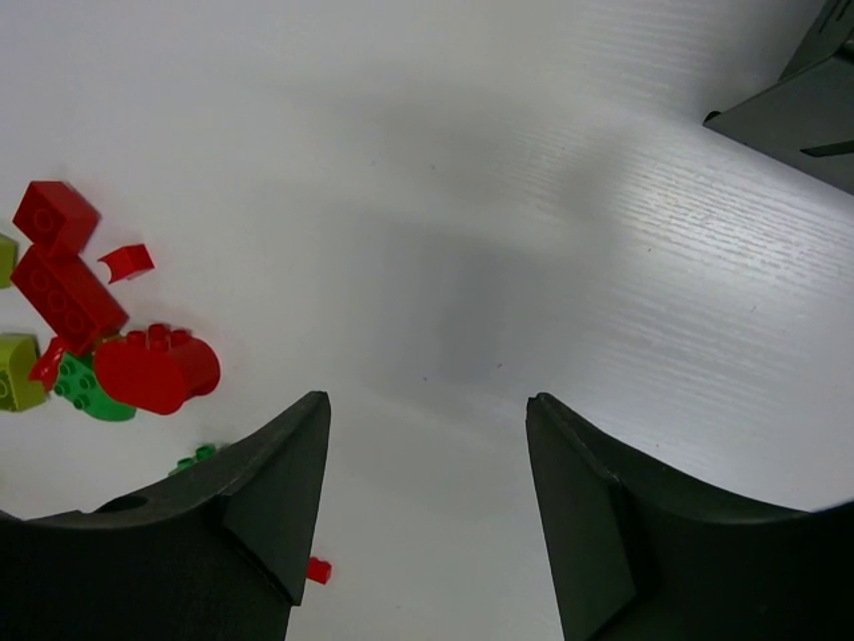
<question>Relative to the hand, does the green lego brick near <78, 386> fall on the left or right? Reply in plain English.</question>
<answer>Relative to my fingers, the green lego brick near <78, 386> is on my left.</answer>
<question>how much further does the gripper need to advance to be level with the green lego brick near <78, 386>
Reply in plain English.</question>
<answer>Only counting the approach direction, the green lego brick near <78, 386> is forward of the fingertip plane by 4 inches.</answer>
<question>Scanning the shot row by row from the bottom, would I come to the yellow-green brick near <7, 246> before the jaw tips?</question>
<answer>No.</answer>
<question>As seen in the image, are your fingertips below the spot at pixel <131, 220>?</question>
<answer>Yes.</answer>
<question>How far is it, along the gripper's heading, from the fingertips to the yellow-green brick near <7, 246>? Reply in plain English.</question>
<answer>Moving straight along its axis, the tool tip reaches the level of the yellow-green brick near <7, 246> after 7 inches.</answer>
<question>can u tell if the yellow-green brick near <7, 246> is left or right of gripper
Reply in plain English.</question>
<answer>To center on the yellow-green brick near <7, 246>, the arm must translate left.</answer>
